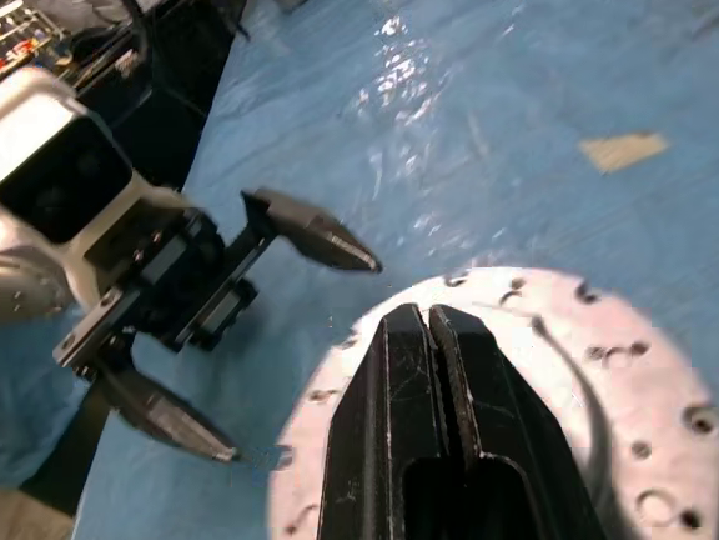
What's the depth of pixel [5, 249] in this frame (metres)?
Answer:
0.24
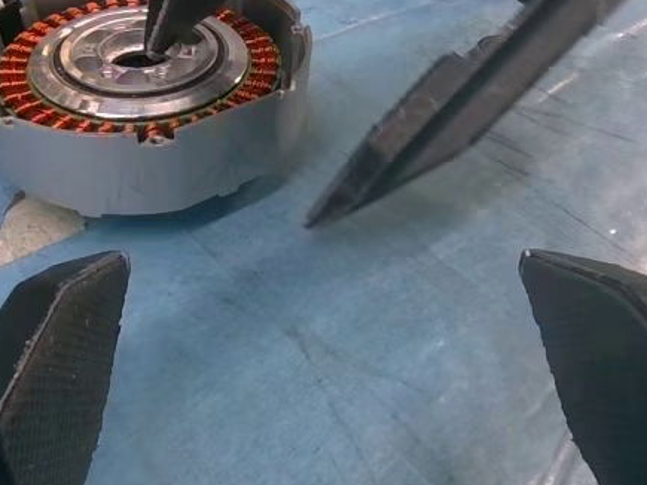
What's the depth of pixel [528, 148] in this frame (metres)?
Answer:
0.19
